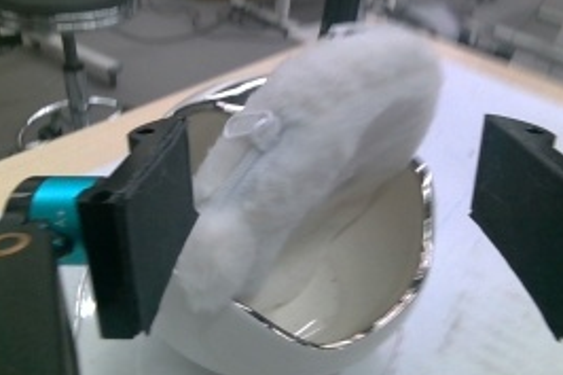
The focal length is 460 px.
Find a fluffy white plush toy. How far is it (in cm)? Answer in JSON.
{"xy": [322, 136], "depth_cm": 13.3}
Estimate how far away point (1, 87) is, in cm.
153.8
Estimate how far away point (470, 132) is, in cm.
43.3
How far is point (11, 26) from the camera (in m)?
0.867
